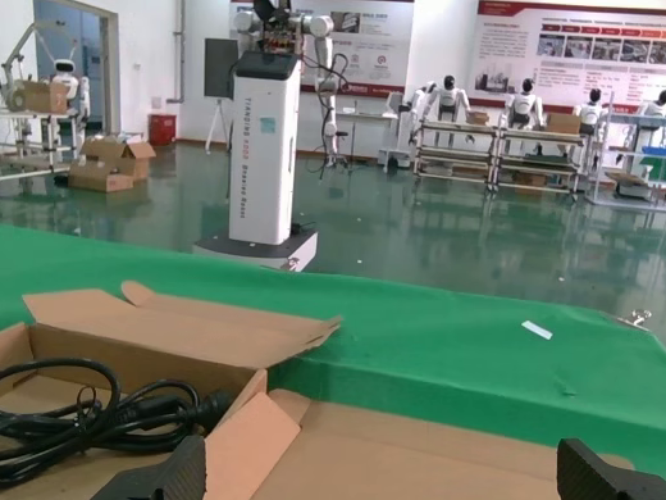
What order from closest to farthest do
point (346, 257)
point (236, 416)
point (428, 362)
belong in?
point (236, 416) < point (428, 362) < point (346, 257)

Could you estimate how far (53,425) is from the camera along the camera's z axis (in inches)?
15.08

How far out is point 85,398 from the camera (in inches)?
18.37

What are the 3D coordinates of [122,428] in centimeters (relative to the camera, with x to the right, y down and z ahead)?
(-16.2, 13.7, 38.8)

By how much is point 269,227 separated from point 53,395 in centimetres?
219.6

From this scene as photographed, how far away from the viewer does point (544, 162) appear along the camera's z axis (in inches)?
227.45

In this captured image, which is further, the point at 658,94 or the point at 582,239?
the point at 658,94

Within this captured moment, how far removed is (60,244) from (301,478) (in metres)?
0.70

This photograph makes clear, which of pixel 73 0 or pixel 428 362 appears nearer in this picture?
pixel 428 362

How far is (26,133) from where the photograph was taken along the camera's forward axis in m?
4.90

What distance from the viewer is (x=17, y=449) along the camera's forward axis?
1.214 ft

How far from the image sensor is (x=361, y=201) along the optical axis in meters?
4.87

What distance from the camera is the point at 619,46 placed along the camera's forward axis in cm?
579.5

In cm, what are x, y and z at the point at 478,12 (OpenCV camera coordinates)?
(177.7, -290.8, 601.8)

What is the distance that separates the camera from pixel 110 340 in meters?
0.48

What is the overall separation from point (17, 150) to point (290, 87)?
12.135ft

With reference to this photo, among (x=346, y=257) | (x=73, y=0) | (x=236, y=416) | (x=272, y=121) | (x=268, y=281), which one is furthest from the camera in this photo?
(x=73, y=0)

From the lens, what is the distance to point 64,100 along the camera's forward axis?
4787 mm

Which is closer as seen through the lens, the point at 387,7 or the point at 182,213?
the point at 182,213

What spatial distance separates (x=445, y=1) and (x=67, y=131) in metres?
4.60

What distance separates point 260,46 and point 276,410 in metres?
2.47

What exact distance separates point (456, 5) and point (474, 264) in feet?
13.36

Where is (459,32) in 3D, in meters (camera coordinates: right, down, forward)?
(1.563, -2.692, 6.115)
